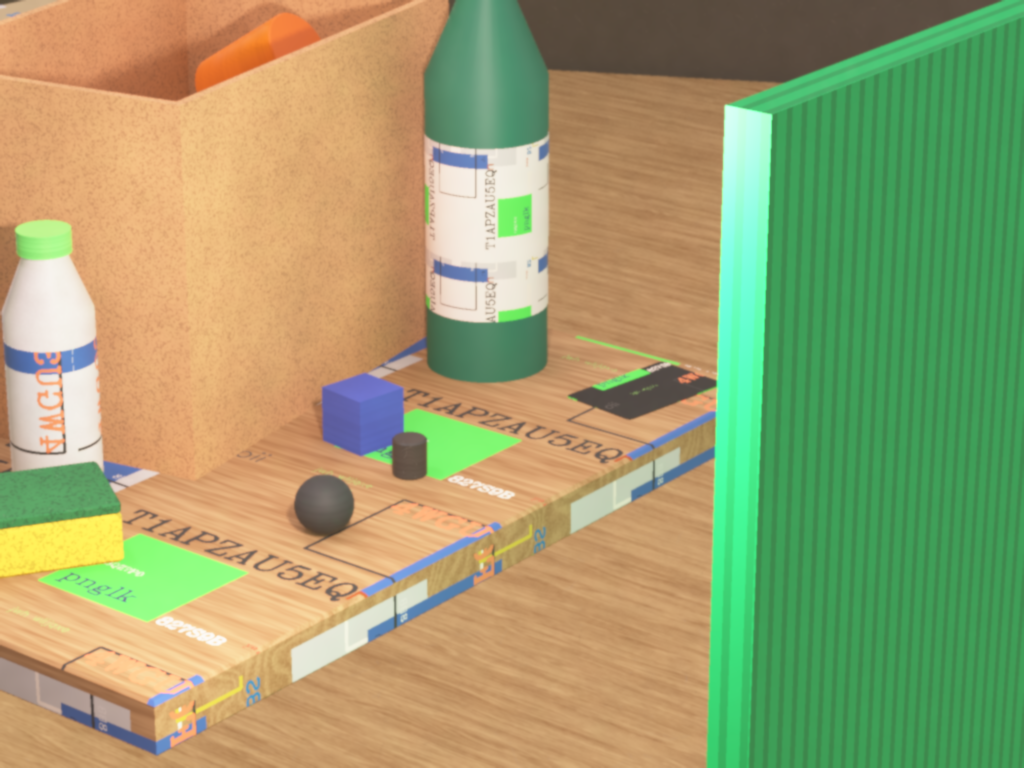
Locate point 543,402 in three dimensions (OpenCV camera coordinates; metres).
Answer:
(0.019, 0.011, 1.736)

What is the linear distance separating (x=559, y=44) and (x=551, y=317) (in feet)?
4.307

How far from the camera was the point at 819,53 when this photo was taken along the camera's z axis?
16.593 feet

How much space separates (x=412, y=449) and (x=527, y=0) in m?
3.593

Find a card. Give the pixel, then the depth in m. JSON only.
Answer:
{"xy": [645, 390], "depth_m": 1.753}

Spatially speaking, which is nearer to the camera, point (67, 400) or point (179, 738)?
point (179, 738)

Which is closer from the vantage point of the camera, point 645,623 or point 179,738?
point 179,738

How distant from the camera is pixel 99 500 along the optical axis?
1.511 m

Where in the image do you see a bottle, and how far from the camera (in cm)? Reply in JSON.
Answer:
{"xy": [50, 354], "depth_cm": 155.5}

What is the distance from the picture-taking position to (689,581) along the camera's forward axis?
315.0cm

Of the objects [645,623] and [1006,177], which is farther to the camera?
[645,623]

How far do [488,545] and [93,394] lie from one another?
23.4 cm

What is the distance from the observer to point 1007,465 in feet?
4.123

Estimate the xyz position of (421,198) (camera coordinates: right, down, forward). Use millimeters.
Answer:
(-57, -117, 1806)

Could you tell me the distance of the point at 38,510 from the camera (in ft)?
4.917

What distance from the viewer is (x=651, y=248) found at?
13.864 feet

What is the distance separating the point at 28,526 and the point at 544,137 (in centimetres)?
42.6

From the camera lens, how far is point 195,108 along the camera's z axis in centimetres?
155.8

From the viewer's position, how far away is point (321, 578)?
1502 mm
